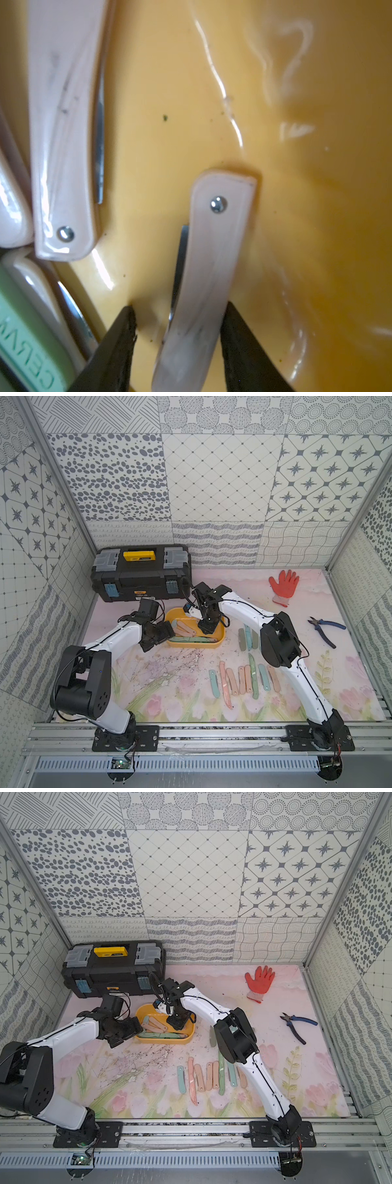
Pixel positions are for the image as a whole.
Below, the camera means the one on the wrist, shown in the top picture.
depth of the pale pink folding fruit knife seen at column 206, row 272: 0.08 m
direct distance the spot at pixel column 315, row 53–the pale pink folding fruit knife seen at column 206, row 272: 0.08 m
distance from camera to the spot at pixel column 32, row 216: 0.07 m
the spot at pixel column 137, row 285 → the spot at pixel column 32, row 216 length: 0.05 m
